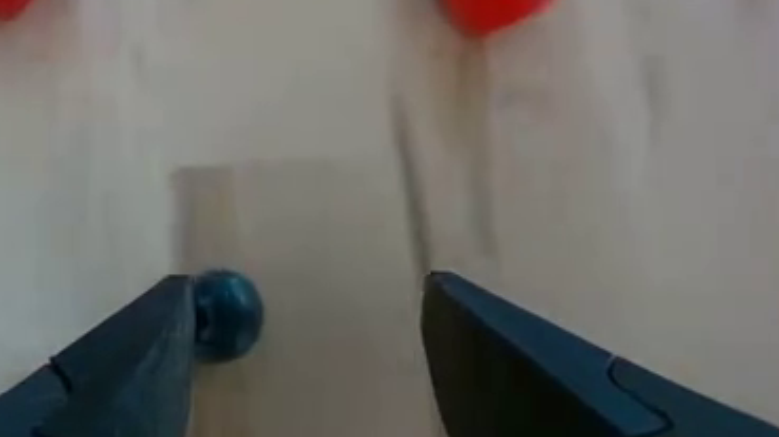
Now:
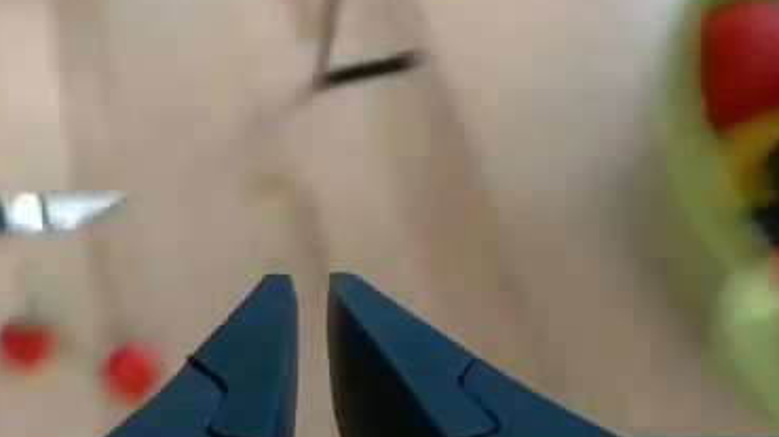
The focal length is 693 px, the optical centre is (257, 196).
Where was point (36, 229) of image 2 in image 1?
out of view
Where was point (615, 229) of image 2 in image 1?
out of view
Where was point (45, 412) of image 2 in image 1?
[258, 32]
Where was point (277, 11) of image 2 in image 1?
out of view
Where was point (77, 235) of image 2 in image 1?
out of view
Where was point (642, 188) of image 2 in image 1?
out of view
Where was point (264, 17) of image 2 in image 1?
out of view
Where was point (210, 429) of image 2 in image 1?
on the gripper
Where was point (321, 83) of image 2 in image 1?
out of view
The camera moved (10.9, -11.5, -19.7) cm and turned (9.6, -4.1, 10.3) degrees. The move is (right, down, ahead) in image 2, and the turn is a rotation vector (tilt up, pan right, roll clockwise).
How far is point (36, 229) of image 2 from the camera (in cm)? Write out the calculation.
Same point in image 1: out of view, so can't triangulate
Depth by eye ≈ 37.3 cm
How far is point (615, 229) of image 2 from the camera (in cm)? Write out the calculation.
Same point in image 1: out of view, so can't triangulate
Depth by eye ≈ 21.0 cm
